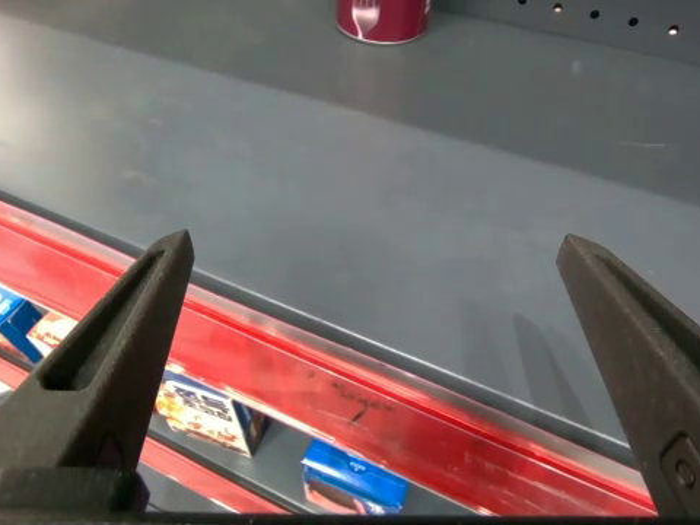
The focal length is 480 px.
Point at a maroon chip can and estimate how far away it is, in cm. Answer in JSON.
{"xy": [378, 26], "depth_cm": 32.5}
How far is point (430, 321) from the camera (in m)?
0.175
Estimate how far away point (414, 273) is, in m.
0.189
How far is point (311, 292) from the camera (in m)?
0.183
